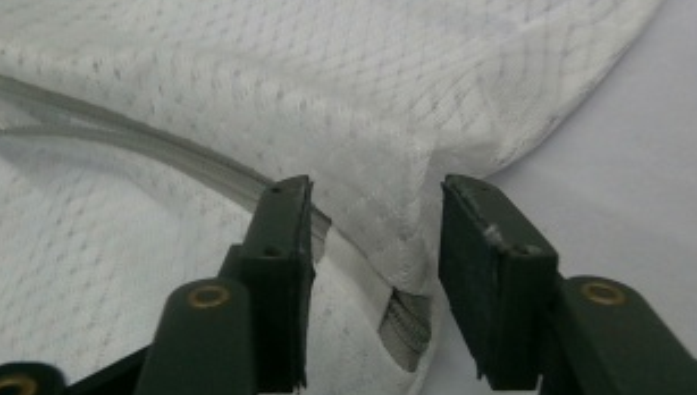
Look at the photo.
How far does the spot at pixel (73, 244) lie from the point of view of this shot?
14.4 centimetres
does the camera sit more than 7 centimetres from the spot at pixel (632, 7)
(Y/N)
Y
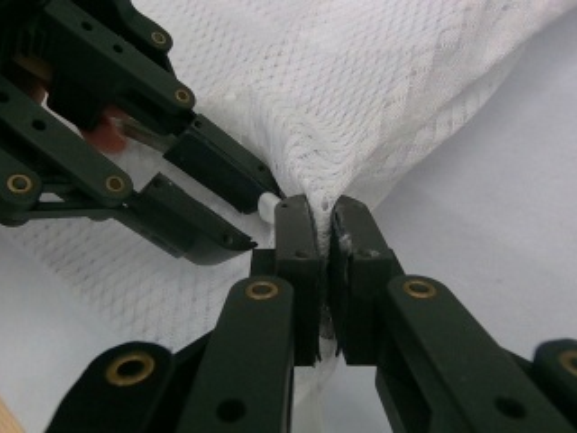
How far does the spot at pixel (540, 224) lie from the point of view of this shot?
15.1 centimetres
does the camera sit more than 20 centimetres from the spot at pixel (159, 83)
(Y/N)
N
